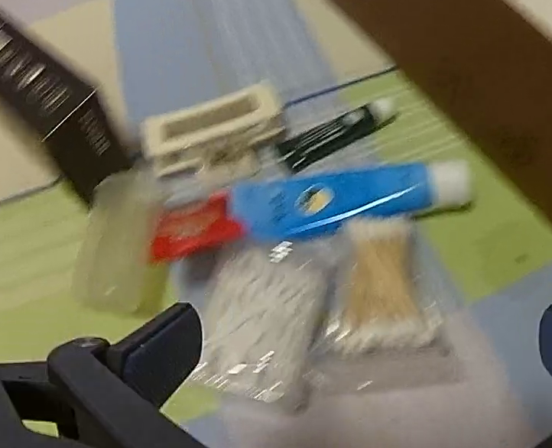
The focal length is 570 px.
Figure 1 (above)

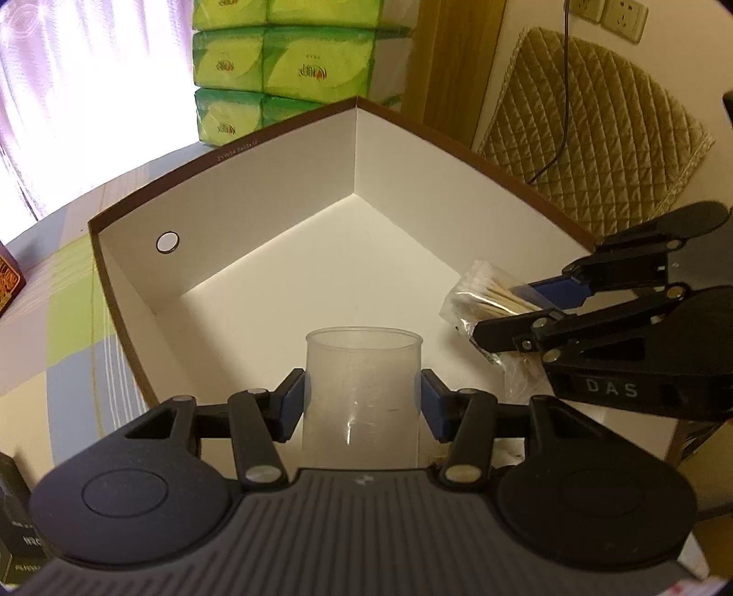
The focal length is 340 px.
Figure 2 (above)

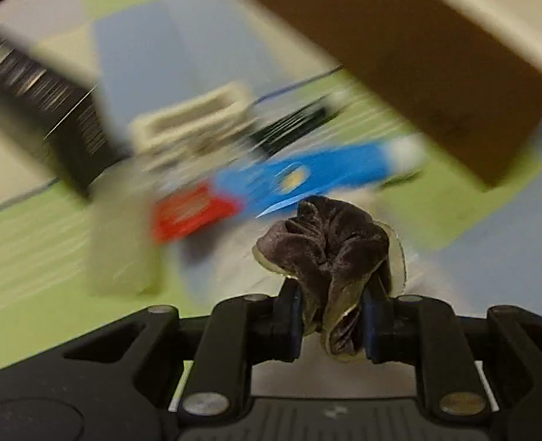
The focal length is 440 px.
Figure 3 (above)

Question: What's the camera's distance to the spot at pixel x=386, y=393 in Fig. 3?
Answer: Approximately 22.8 cm.

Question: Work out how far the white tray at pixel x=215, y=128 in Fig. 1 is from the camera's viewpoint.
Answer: Roughly 34.7 cm.

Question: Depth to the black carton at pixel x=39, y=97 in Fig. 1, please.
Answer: The depth is 29.0 cm.

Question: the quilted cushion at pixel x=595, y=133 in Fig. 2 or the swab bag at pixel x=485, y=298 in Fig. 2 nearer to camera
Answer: The swab bag is closer to the camera.

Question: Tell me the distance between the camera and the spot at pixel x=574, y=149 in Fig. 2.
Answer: Roughly 51.0 cm.

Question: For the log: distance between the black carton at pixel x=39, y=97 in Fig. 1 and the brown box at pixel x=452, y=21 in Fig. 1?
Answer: Roughly 23.5 cm.

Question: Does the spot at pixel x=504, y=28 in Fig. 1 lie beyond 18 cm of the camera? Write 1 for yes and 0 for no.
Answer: 1

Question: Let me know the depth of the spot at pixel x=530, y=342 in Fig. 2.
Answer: Somewhere near 14.5 cm.

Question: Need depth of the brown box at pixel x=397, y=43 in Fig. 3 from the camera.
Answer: Maybe 28.5 cm.

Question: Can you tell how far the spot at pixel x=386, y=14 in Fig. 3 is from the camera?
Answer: Around 27.5 cm.

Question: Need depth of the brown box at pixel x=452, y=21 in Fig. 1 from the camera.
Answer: 29.5 cm or so.

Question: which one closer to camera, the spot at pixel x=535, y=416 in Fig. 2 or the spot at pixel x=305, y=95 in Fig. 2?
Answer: Closer: the spot at pixel x=535, y=416 in Fig. 2

